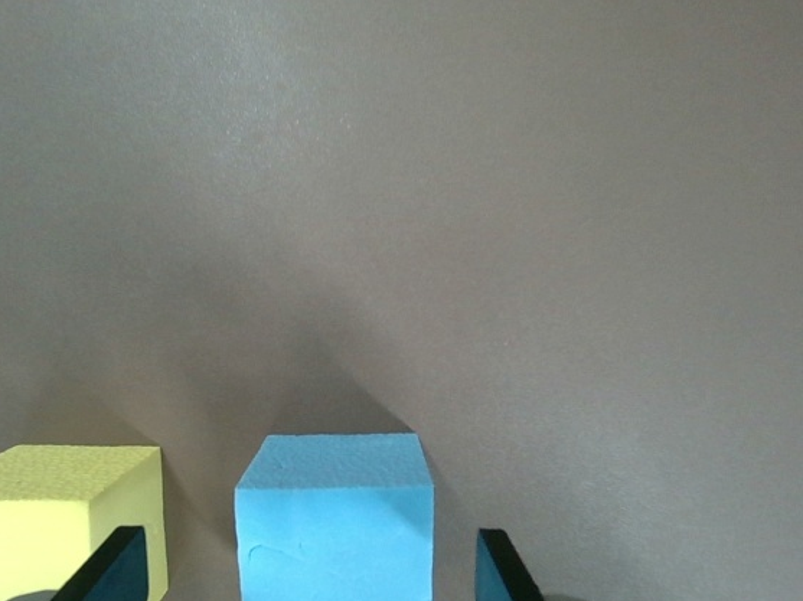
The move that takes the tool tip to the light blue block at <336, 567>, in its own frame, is 0.7 centimeters to the right, 0.3 centimeters down and 0.2 centimeters forward.
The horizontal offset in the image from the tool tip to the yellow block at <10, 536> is 9.1 centimeters to the left.
